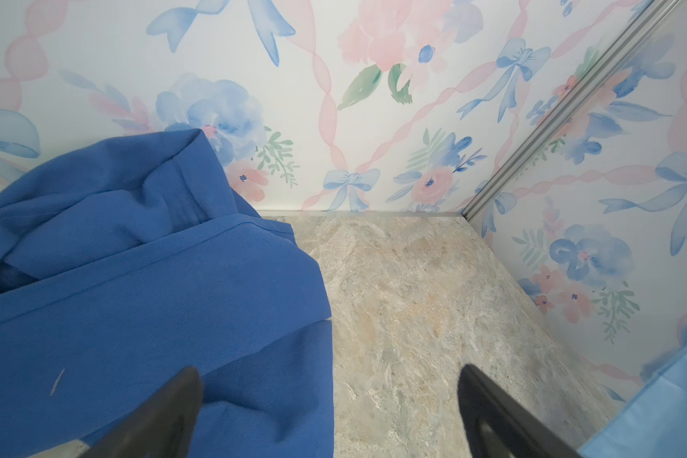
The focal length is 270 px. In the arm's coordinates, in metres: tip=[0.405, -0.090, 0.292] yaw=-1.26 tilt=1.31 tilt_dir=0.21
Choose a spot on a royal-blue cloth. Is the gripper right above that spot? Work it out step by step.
Royal-blue cloth: at (126, 276)
Where the gripper would land: below the picture
Gap right in the picture ≈ -0.152 m
Gap up in the picture ≈ 0.135 m
Picture right, in the arm's axes = (cos(yaw), sin(yaw)) = (cos(-1.26), sin(-1.26)) = (0.306, -0.952)
Picture up, in the arm's axes = (-sin(yaw), cos(yaw)) = (0.952, 0.306)
Move = gap right × picture right + gap up × picture up = -0.152 × (0.306, -0.952) + 0.135 × (0.952, 0.306) = (0.082, 0.186) m
New position = tip + move = (0.405, -0.090) + (0.082, 0.186) = (0.487, 0.096) m
Distance to move = √(0.082² + 0.186²) = 0.203 m
Lined up (within 0.02 m)? 0.203 ≥ 0.02, so no
